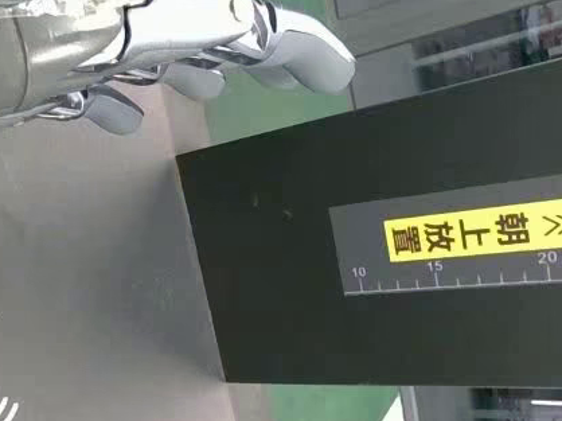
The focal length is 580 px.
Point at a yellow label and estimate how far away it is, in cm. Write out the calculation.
Position in the image: (553, 225)
Endpoints: (491, 208), (496, 253)
Size in the image = √((496 - 491)² + (253 - 208)²) = 45 px
True size ≈ 2.1 cm
Distance from the camera = focal length × true size / size in the image = 580 × 2.1 / 45 = 27.1 cm
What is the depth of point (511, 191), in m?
0.262
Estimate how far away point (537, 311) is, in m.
0.266
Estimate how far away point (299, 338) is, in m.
0.338
